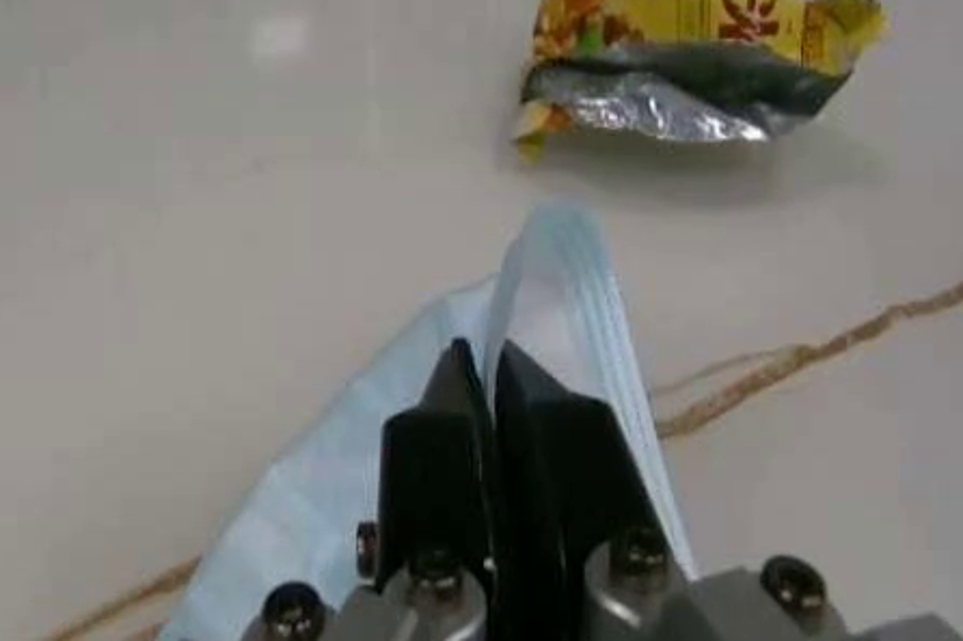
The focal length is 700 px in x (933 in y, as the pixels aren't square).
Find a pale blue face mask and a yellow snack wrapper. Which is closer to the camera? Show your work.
Pale blue face mask: at (307, 512), depth ~ 15.2 cm
Yellow snack wrapper: at (661, 42), depth ~ 20.3 cm
Compare the depths: 15.2 < 20.3
Closer: pale blue face mask
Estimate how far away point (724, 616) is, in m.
0.08
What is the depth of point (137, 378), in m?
0.19
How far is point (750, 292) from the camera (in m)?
0.19
